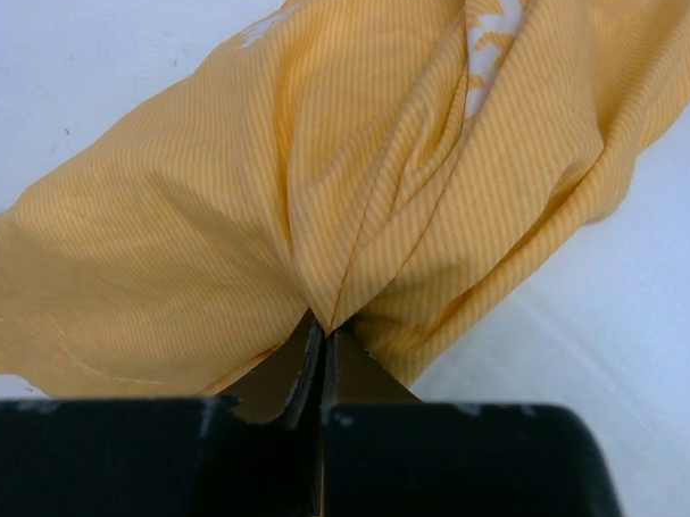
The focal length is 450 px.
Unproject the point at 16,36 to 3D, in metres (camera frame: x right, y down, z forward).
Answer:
(-0.231, -0.156, 0.315)

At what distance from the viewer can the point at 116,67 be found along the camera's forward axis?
32.4 centimetres

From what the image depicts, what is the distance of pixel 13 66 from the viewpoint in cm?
31.2

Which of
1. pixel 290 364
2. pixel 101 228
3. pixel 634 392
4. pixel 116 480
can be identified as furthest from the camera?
pixel 634 392

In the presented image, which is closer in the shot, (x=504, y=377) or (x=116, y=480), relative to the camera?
(x=116, y=480)

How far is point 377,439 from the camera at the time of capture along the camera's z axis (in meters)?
0.03

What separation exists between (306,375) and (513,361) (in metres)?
0.23

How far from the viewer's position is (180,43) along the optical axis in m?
0.34

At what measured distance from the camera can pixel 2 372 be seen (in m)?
0.27

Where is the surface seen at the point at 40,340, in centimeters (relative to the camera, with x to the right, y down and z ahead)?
(-17.7, 4.7, 25.8)

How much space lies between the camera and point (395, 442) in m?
0.03

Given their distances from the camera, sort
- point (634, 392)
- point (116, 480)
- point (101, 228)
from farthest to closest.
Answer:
point (634, 392) → point (101, 228) → point (116, 480)

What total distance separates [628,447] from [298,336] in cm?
29.0

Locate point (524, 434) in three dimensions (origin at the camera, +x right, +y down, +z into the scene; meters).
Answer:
(0.013, 0.013, 0.032)

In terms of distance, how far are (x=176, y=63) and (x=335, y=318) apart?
289mm

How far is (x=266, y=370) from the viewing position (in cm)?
9.2

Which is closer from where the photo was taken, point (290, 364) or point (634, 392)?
point (290, 364)

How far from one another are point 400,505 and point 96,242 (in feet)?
0.75

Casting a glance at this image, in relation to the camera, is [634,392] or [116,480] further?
[634,392]

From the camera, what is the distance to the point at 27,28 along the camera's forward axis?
1.042 ft

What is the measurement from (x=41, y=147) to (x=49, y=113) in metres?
0.03

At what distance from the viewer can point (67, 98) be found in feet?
1.03
